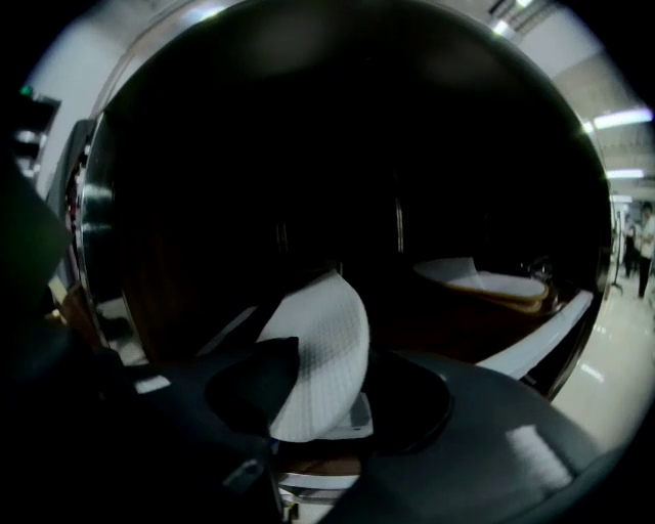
What is the distance between the camera and pixel x=449, y=272? No need to be exact.
Answer: Close to 9 inches.
What's the range from the camera to pixel x=399, y=202? No need to be exact.
Answer: Looks like 16 inches.
I'd like to know the distance between pixel x=399, y=202 and pixel x=449, y=272. No need to be exact.
Answer: Looks like 10 inches.
